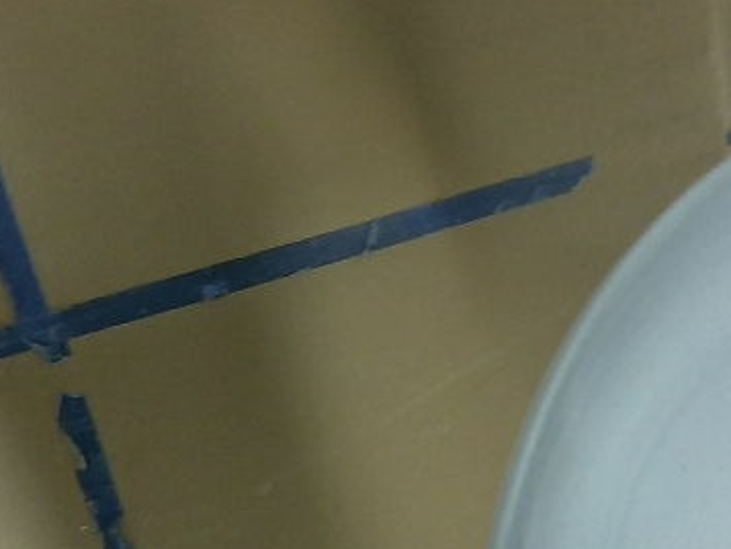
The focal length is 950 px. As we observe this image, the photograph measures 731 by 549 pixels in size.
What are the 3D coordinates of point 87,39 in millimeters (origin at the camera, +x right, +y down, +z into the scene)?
(-80, -67, 280)

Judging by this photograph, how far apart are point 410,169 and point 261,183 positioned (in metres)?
0.048

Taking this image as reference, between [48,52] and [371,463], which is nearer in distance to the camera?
[48,52]

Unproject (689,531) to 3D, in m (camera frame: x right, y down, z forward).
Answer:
(0.071, 0.056, 0.202)

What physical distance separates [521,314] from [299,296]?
78 millimetres

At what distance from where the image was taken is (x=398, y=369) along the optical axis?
0.322m

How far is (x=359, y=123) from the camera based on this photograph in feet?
0.993

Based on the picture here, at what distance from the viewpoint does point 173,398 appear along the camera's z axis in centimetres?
30.6

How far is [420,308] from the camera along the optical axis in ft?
1.047

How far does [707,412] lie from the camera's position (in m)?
0.200

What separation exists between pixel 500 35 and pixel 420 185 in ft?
0.176

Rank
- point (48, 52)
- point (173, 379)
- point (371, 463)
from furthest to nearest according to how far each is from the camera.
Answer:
point (371, 463)
point (173, 379)
point (48, 52)

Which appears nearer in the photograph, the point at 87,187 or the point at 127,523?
the point at 87,187

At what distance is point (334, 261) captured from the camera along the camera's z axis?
31.0 cm

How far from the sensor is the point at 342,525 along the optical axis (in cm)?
32.8

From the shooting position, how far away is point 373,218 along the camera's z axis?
1.016 ft

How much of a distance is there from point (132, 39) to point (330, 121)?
6.3cm

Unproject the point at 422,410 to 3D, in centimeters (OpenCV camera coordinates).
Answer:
(2.0, 4.7, 32.7)

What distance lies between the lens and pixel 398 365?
1.054 ft

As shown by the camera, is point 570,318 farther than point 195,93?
Yes

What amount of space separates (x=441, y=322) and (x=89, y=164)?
123 mm

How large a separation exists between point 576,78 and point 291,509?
173 mm

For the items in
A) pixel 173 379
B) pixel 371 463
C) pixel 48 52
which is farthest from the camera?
pixel 371 463
